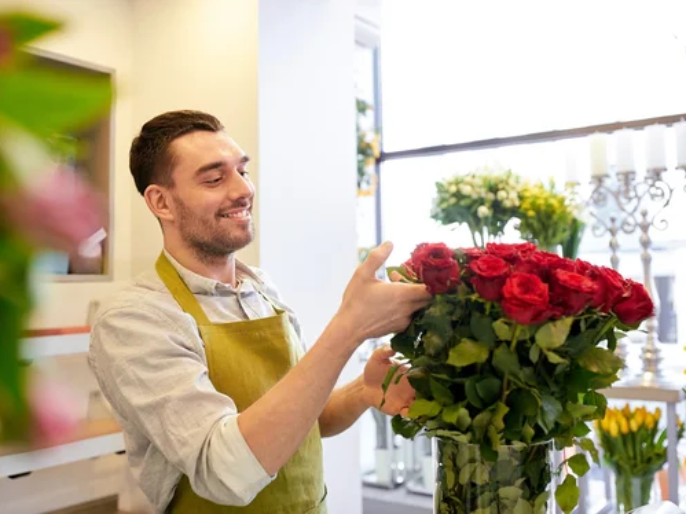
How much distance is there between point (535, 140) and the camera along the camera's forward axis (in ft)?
13.4

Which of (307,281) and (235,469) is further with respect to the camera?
(307,281)

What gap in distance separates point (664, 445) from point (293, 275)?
1.74 meters

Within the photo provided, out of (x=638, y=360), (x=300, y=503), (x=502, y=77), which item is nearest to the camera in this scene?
(x=300, y=503)

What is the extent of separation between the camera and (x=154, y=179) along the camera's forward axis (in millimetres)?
1696

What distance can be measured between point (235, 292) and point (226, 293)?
25mm

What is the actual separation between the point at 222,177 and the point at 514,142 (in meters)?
2.88

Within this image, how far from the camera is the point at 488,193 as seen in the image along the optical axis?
327cm

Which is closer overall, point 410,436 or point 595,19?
point 410,436

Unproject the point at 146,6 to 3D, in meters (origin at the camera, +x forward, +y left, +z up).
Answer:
(2.92, 0.83, 1.06)

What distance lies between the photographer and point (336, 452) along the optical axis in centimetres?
285

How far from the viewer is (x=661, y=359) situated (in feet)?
10.3

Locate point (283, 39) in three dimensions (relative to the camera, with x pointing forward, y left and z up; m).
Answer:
(2.69, 0.23, 0.85)

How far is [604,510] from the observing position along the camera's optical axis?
3.01 metres

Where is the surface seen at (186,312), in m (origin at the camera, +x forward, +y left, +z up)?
(1.52, 0.34, -0.12)

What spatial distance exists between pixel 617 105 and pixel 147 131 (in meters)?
2.98

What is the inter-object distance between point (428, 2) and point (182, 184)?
3182mm

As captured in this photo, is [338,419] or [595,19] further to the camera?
[595,19]

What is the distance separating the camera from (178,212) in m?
1.63

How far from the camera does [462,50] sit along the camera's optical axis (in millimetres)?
4282

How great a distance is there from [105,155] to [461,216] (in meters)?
1.65

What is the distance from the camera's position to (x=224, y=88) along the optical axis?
2646 millimetres

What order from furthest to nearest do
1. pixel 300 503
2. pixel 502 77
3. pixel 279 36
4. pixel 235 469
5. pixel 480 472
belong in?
pixel 502 77
pixel 279 36
pixel 300 503
pixel 235 469
pixel 480 472
